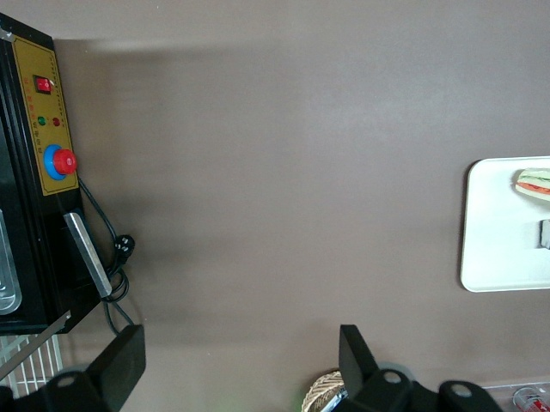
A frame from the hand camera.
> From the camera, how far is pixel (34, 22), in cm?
roughly 53 centimetres
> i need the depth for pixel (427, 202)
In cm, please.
roughly 60 centimetres
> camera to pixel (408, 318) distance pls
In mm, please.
roughly 656 millimetres
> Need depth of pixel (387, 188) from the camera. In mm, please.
roughly 597 millimetres
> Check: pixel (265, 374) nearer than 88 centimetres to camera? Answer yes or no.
yes
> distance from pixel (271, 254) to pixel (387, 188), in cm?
roughly 24 centimetres
